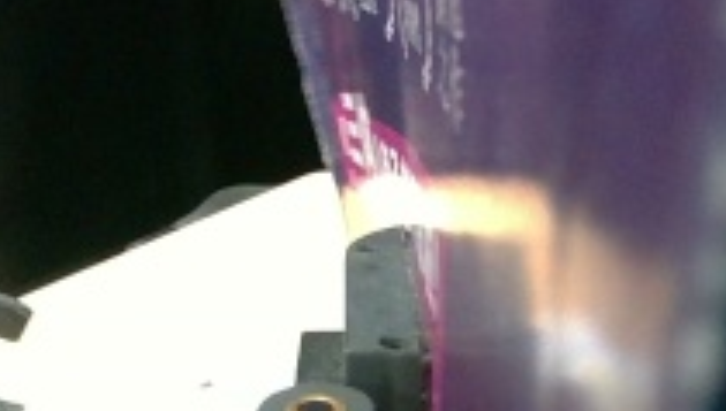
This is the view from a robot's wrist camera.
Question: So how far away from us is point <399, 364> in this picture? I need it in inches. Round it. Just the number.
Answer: 3

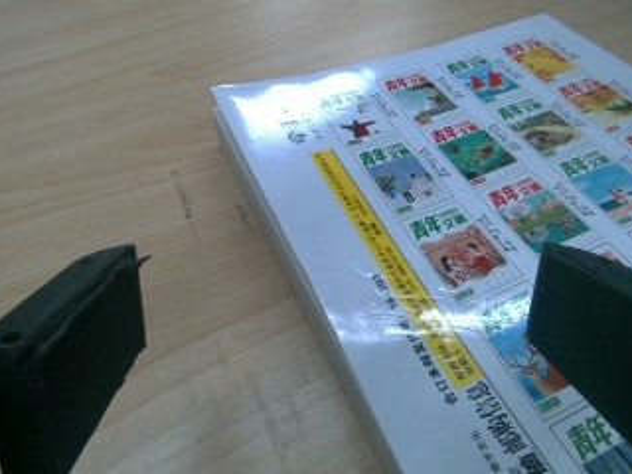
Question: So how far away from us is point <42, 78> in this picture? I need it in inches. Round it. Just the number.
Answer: 9

